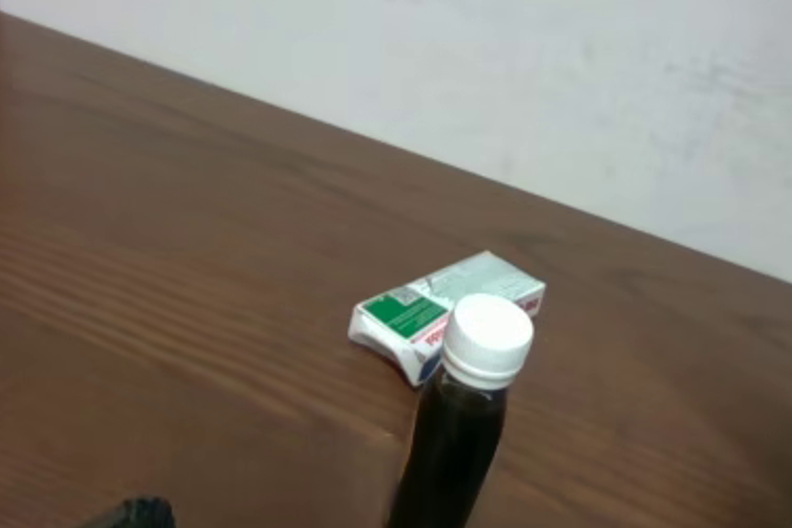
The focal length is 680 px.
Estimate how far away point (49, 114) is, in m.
0.500
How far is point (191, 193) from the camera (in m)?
0.464
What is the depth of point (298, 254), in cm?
44.0
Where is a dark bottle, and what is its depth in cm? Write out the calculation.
Location: (489, 334)
Edges: (416, 417), (498, 443)
Apparent span = sqrt((498 - 416)^2 + (443 - 417)^2) = 86 px
Real span: about 3.1 cm
Distance from the camera = focal length * real span / apparent span = 680 * 3.1 / 86 = 24.5 cm
